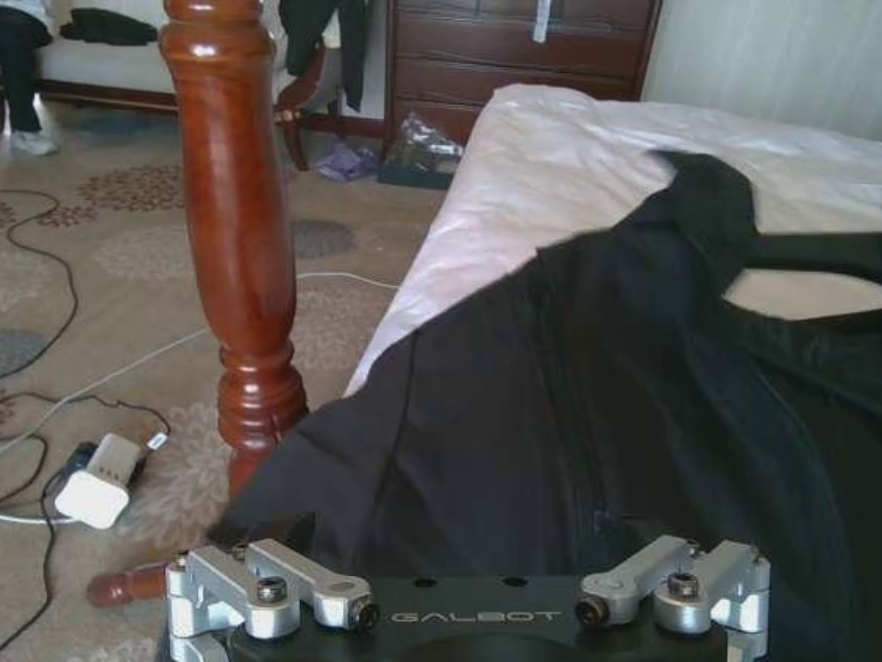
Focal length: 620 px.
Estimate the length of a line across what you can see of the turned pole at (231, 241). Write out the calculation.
Real size ≈ 9.0 cm
Opposite edges: (193, 247), (290, 233)
Size in the image = √((290 - 193)² + (247 - 233)²) = 98 px
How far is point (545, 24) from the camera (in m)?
2.612
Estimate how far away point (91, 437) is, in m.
1.319
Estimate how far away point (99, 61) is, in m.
2.799
